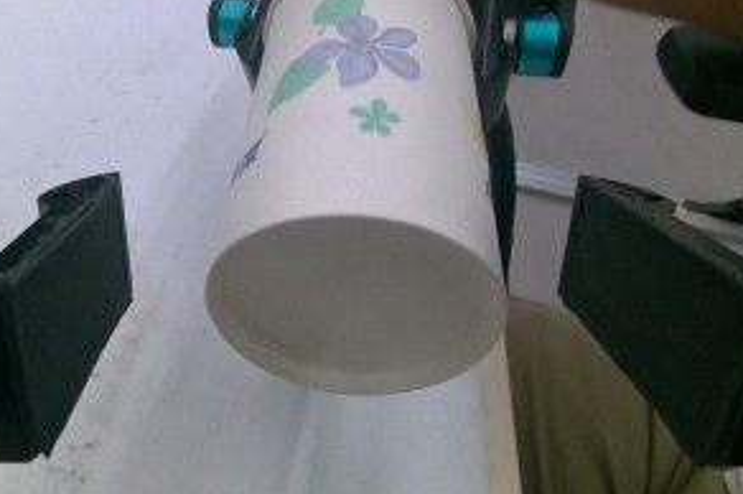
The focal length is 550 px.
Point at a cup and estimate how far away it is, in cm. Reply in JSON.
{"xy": [360, 187], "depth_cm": 9.3}
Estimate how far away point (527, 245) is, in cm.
102.2
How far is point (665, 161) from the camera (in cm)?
123.5
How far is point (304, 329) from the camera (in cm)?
11.0
